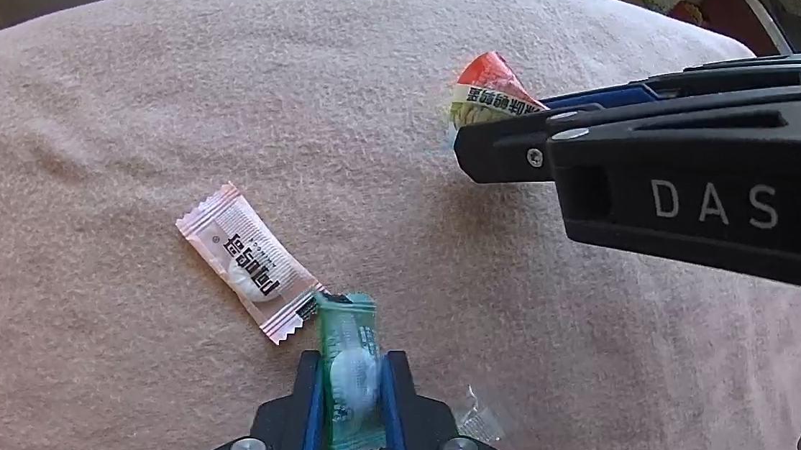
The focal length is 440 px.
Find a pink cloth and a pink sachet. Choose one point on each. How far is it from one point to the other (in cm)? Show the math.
Pink cloth: pixel (57, 339), depth ≈ 11.2 cm
Pink sachet: pixel (224, 229), depth ≈ 12.8 cm
Gap in the image plane ≈ 6.3 cm
Depth gap = 12.8 - 11.2 = 1.6 cm
Distance = √(gap in the image plane² + depth gap²) = √(6.3² + 1.6²) = 6.5 cm
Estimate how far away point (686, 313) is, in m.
0.149
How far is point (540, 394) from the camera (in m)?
0.132
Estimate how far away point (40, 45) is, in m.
0.139
